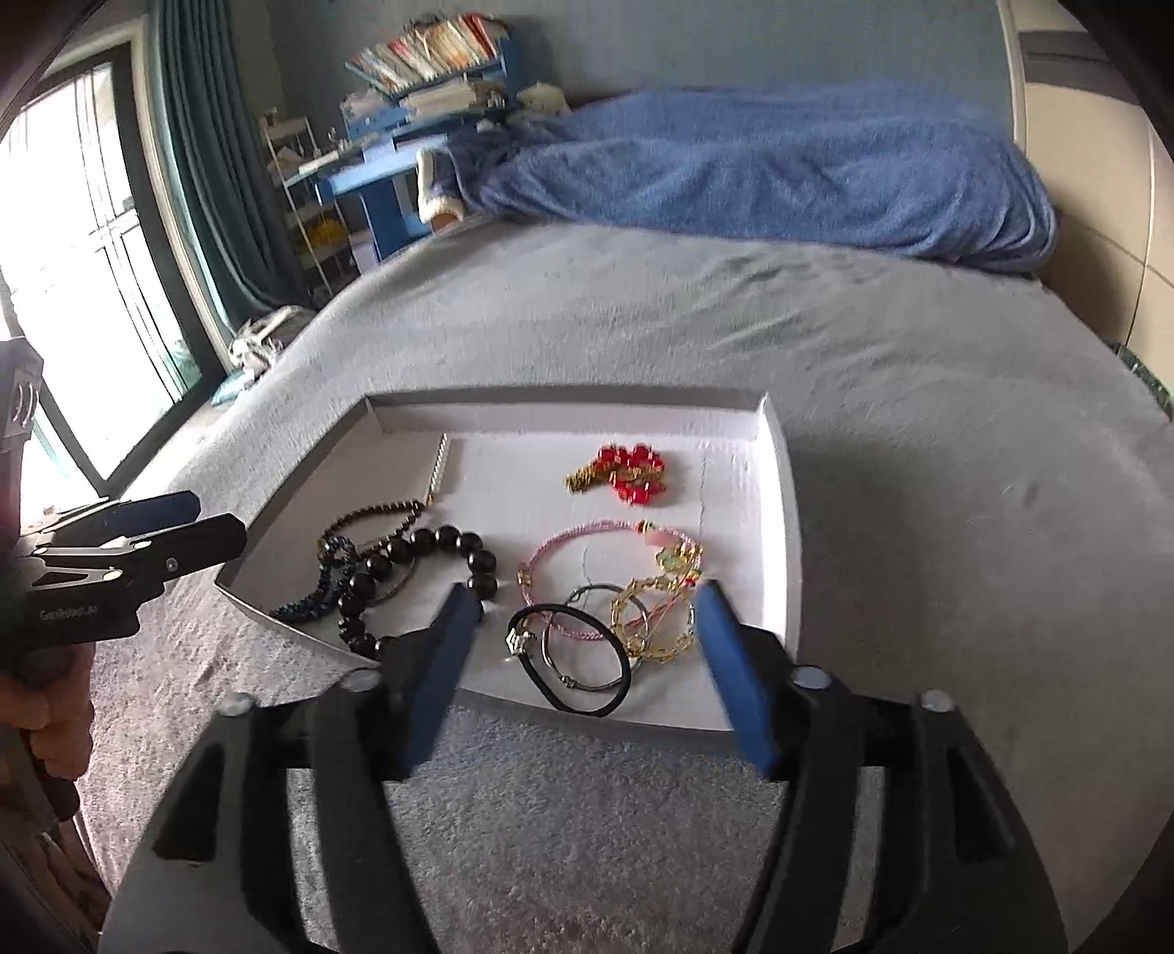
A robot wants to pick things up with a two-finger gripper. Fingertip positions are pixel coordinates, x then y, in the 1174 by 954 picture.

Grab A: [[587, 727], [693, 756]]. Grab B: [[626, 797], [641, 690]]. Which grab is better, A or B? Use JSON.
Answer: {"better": "B", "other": "too_narrow"}

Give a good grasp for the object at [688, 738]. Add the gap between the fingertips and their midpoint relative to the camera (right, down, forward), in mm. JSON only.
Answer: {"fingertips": [[577, 765], [593, 704]], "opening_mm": 25, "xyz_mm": [2, 94, 149]}

